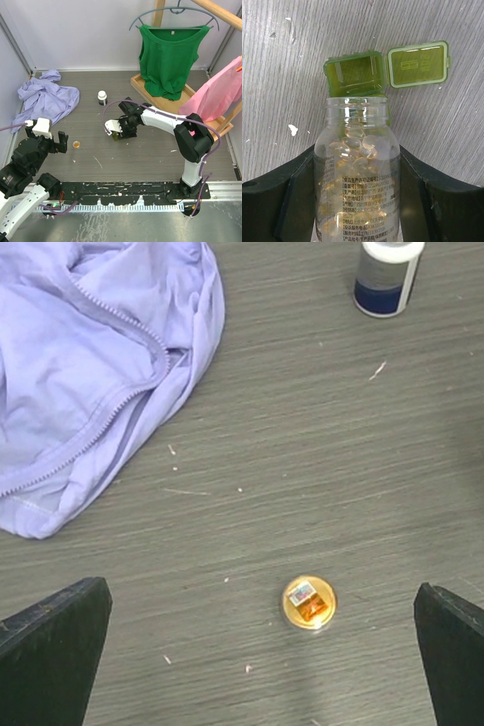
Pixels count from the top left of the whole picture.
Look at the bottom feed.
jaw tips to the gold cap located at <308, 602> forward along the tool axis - 0.109 metres.
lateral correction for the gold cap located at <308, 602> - Right.
